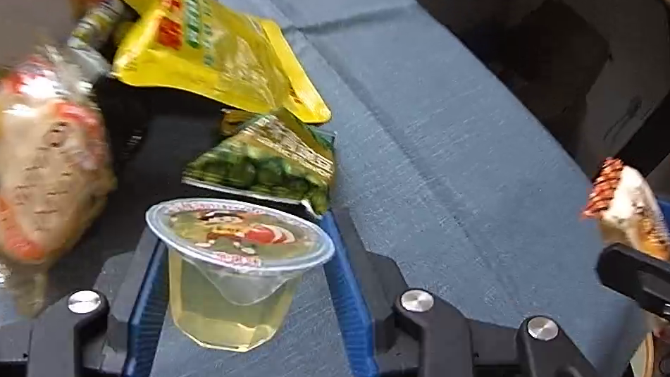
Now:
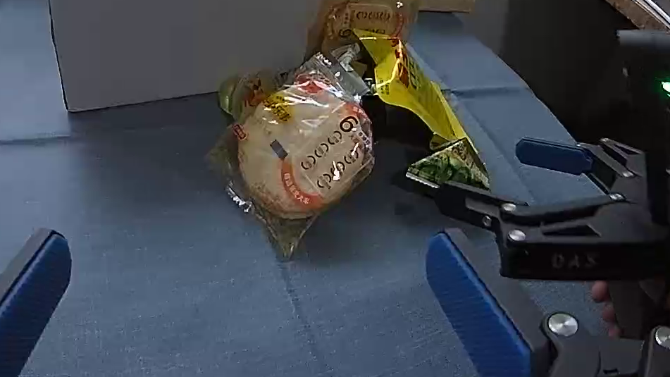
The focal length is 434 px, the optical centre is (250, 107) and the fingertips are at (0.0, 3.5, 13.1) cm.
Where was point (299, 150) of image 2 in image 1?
[10, 178]
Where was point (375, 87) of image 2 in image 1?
[119, 63]
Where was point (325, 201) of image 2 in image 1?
[47, 247]
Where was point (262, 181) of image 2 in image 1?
out of view
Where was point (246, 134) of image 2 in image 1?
out of view
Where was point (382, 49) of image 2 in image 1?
[149, 0]
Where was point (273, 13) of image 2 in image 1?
out of view
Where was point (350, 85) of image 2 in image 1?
[78, 70]
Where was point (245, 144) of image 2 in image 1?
out of view
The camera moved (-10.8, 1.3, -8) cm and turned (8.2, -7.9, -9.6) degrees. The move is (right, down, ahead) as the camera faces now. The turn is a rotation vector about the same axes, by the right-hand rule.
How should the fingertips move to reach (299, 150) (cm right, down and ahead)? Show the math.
Match in image 1: (10, 178)
Lens distortion: too large to triangulate
Estimated depth ≈ 24.2 cm
Right of the camera = (x − centre x) × depth / focal length = (299 − 250) × 24.2 / 434 = 2.7 cm
Down from the camera = (y − centre y) × depth / focal length = (150 − 107) × 24.2 / 434 = 2.4 cm
From the fingertips = (right, down, depth) − fingertips = (2.7, 2.4, 24.2) − (0.0, 3.5, 13.1) = (2.7, -1.1, 11.1) cm
Between the fingers? no
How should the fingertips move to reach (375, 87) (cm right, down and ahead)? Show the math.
Match in image 1: (119, 63)
Lens distortion: small
Corrected for the turn = (119, 63) rotated by (-8.2, 7.9, 9.6) degrees = (186, 110)
Disparity in x = 186 − 375 = -189 px
Pixels from centre = 186 − 250 = -64 px
Depth = (focal length × move right − pixels from centre × move ahead) / disparity = (434 × (-10.8) − (-64) × (-8)) / (-189) = (-4687.2 − 512) / (-189) = -5199.2 / (-189) = 27.5 cm
Right of the camera ≈ 8.1 cm
Down from the camera ≈ -1.3 cm
From the fingertips = (right, down, depth) − fingertips = (8.1, -1.3, 27.5) − (0.0, 3.5, 13.1) = (8.1, -4.8, 14.4) cm
Between the fingers? no
